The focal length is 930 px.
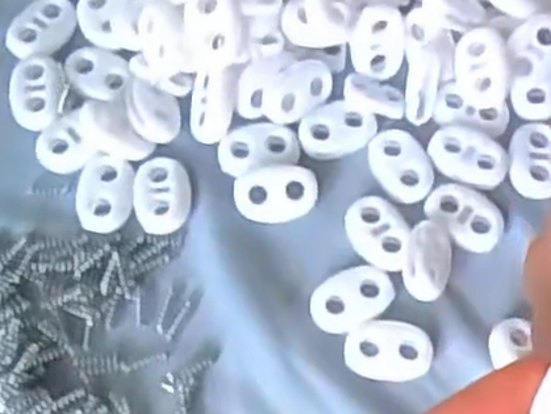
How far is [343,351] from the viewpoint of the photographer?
0.24 meters

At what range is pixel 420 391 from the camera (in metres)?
0.24

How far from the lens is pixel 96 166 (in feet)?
0.85

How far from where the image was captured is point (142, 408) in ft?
0.77

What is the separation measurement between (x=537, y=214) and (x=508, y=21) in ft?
0.18

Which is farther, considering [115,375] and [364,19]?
[364,19]

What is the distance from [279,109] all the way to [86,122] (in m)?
0.05

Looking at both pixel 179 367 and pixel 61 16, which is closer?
pixel 179 367

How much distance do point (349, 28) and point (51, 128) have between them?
8.7 centimetres

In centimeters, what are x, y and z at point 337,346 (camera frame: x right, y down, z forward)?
(1.6, 3.6, 24.0)

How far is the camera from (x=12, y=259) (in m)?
0.25

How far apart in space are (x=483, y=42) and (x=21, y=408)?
0.16 metres

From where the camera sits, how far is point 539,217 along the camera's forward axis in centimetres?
25.3

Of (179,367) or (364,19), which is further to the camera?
(364,19)

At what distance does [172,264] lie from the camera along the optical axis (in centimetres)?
25.2

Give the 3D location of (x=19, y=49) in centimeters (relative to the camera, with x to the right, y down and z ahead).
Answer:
(-7.4, -4.5, 27.7)

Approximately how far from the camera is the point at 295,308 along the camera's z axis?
0.797ft

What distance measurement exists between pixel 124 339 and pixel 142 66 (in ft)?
0.25

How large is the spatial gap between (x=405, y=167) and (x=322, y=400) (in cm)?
6.9

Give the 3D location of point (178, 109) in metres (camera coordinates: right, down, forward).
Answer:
(-0.027, -0.027, 0.264)

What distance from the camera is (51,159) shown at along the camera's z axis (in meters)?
0.26
